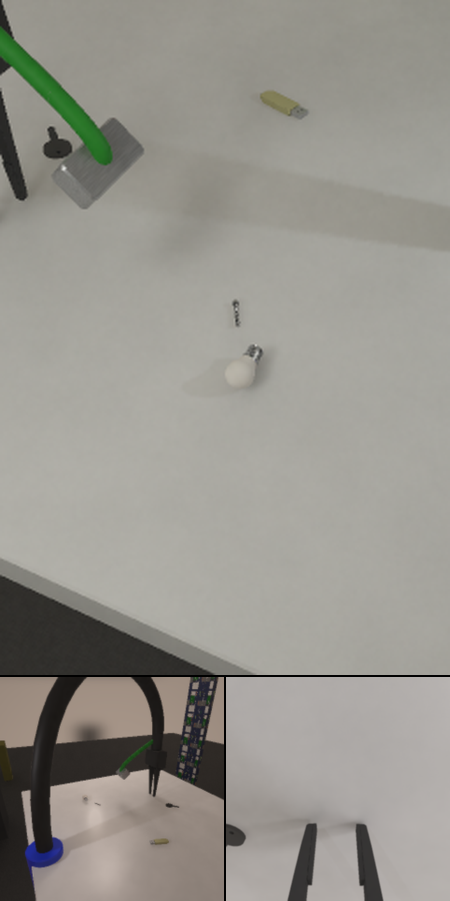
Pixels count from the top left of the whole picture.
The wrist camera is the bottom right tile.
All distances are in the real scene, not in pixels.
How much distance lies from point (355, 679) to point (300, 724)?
0.111 feet

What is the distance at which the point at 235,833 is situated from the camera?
0.16 m

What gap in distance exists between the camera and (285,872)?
204 mm

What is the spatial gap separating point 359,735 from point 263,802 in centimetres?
8.2

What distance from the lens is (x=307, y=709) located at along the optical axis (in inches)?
3.82

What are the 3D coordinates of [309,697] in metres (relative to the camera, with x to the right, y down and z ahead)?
(-0.013, -0.042, 0.093)

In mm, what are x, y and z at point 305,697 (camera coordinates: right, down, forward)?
(-15, -42, 94)

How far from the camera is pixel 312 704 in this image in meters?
0.10

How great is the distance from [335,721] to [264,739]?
0.133ft

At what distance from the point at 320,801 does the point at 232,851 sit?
0.11m

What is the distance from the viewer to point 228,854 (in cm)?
19.3

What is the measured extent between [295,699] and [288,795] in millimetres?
62

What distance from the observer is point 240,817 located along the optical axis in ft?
0.51

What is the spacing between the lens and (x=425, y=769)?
0.365 ft

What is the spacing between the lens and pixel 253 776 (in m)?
0.13

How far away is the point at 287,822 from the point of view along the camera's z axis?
153 millimetres

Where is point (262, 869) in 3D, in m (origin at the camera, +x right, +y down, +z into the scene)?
(-0.075, 0.080, 0.204)
